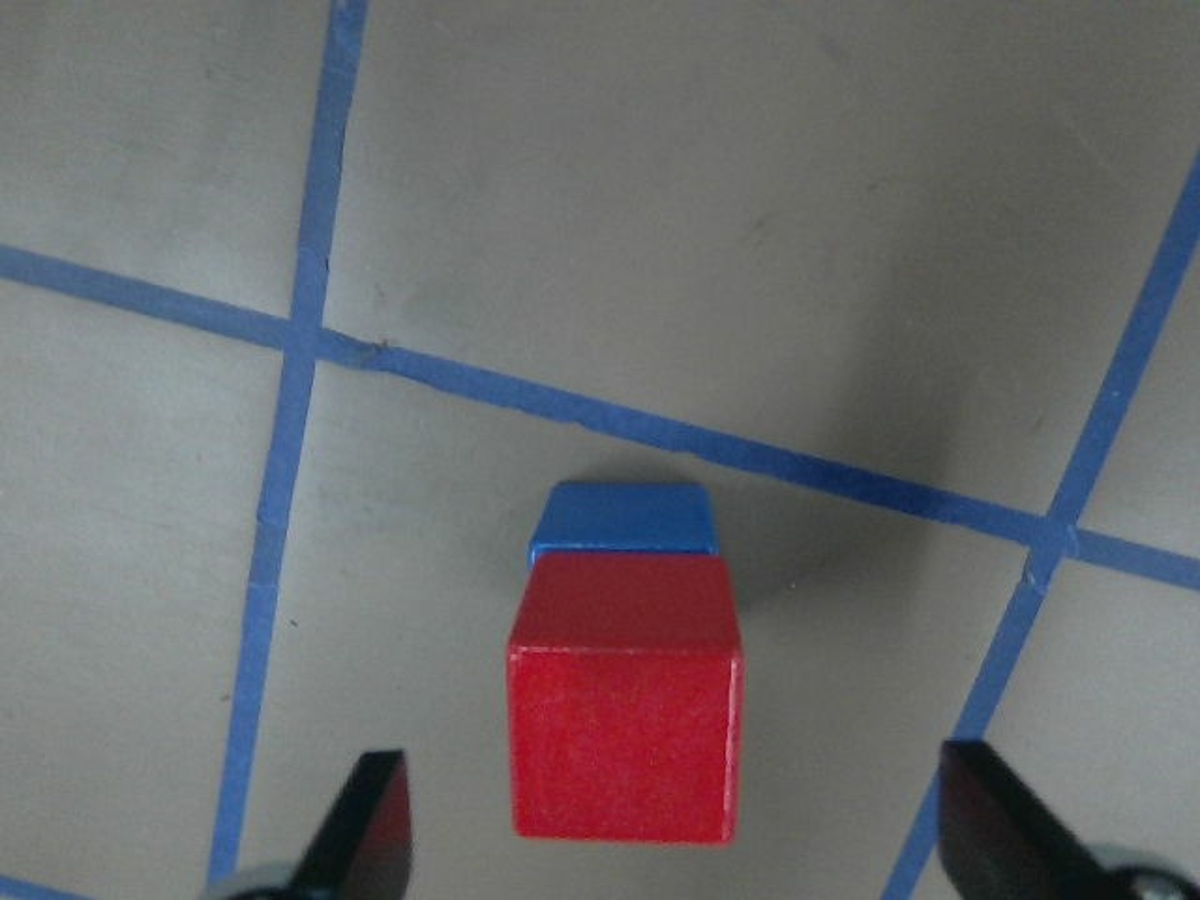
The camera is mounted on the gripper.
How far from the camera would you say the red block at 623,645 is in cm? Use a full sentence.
The red block at 623,645 appears at a camera distance of 18.2 centimetres.

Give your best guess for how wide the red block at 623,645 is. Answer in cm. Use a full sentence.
The real width of the red block at 623,645 is roughly 4.9 centimetres.

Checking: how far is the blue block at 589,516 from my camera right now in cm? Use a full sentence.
From where the picture was taken, the blue block at 589,516 is about 24.4 centimetres away.

